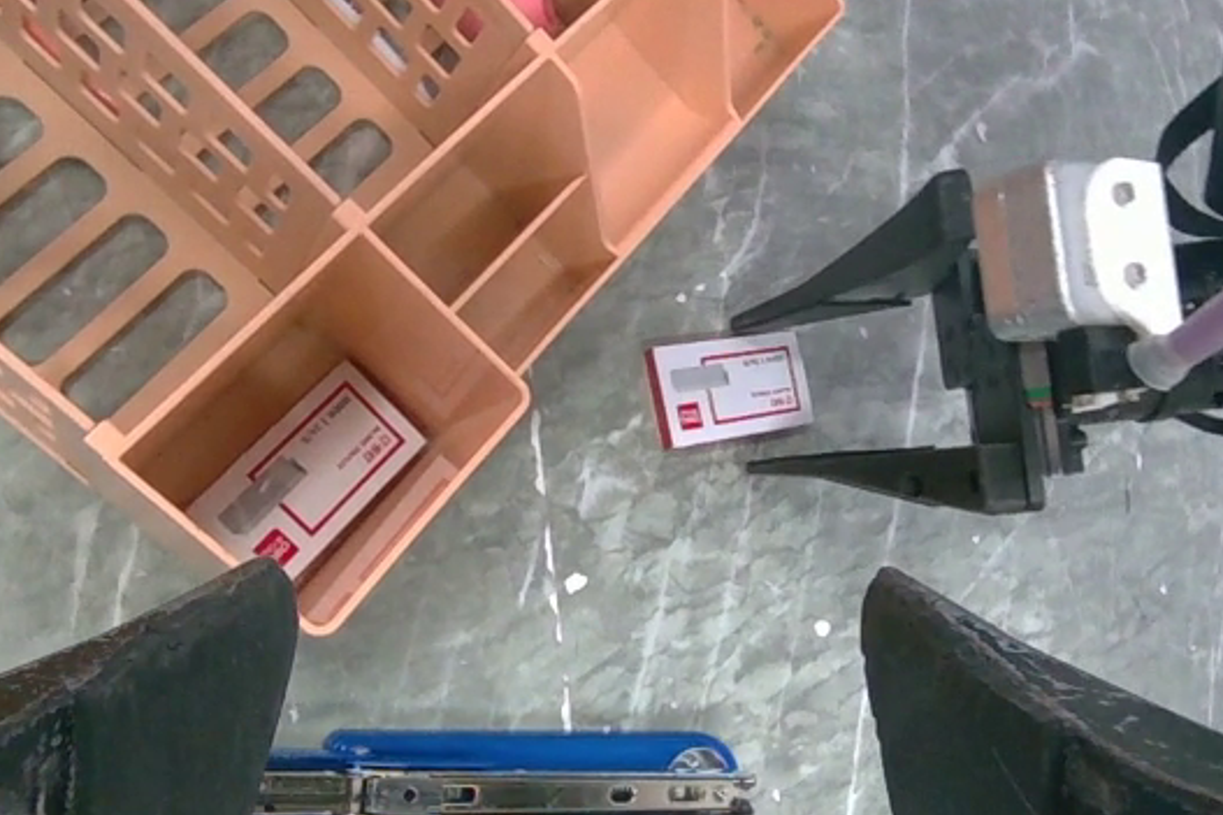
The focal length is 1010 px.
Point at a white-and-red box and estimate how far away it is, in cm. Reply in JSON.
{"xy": [305, 463], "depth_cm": 30.7}
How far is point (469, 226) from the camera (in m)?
0.350
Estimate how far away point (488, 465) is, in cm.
35.3
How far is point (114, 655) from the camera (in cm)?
10.0
